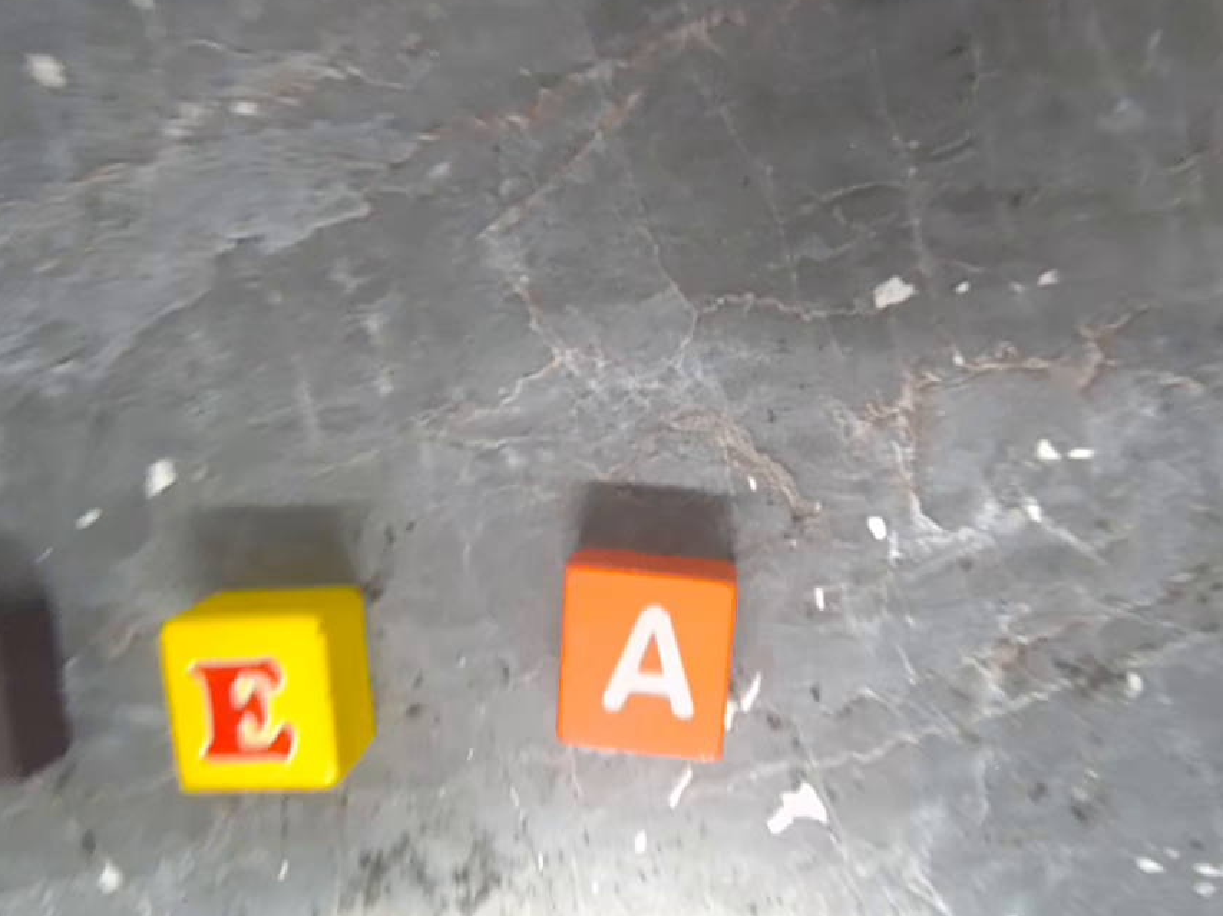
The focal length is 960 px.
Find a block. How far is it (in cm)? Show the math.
Position in the image: (645, 607)
Edges: (638, 753), (653, 555)
Size in the image = sqrt((653 - 638)^2 + (753 - 555)^2) = 199 px
Physical size ≈ 3.3 cm
Distance from the camera = focal length * physical size / size in the image = 960 * 3.3 / 199 = 15.9 cm
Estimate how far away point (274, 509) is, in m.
0.180
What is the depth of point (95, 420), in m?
0.180
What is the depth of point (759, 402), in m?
0.172
